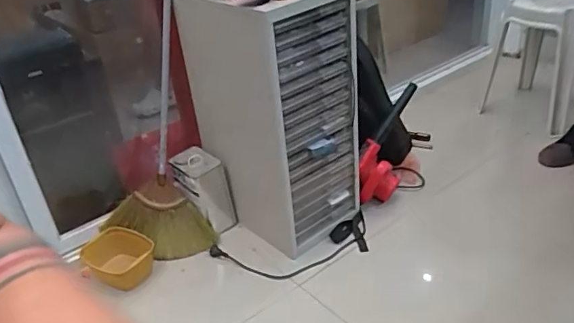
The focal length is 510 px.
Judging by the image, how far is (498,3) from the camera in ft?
8.340

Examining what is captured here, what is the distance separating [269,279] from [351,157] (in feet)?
1.349

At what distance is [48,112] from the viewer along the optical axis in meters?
1.427

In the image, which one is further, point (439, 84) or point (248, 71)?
point (439, 84)

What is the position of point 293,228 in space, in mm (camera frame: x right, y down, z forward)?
(18, 189, 1454)

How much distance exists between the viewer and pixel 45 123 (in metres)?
1.451

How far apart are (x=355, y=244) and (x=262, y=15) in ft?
2.388

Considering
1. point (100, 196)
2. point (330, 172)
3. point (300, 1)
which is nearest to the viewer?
point (300, 1)

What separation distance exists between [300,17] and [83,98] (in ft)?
2.214

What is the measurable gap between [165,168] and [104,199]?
0.277 meters

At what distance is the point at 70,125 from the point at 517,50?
1.858 metres

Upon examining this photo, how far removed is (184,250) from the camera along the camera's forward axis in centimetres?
150.7

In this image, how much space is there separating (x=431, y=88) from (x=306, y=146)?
43.19 inches

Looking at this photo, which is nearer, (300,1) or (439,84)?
(300,1)

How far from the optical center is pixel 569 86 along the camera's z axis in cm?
180.7

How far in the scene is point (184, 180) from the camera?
1522 millimetres

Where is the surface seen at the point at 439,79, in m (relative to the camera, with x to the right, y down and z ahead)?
(0.663, -0.357, 2.286)

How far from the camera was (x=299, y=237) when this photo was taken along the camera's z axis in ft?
4.795

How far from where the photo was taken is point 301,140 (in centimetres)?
131.2

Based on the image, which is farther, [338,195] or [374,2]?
[374,2]

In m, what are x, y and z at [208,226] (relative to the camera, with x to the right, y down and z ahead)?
(-0.236, 0.195, 1.532)

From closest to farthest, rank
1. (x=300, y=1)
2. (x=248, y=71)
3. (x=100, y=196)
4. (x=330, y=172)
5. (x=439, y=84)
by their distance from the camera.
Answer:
(x=300, y=1) → (x=248, y=71) → (x=330, y=172) → (x=100, y=196) → (x=439, y=84)

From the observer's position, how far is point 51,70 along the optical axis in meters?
1.350
